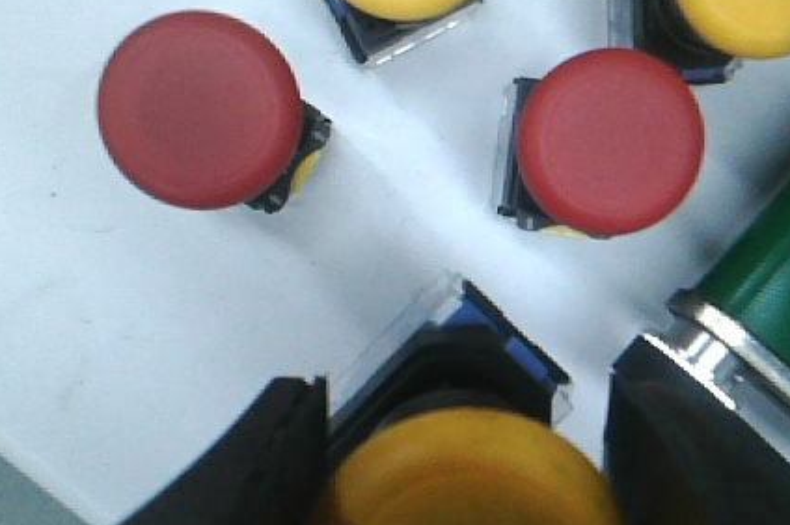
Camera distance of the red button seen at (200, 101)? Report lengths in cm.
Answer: 17.8cm or so.
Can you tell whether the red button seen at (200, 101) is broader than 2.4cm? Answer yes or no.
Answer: yes
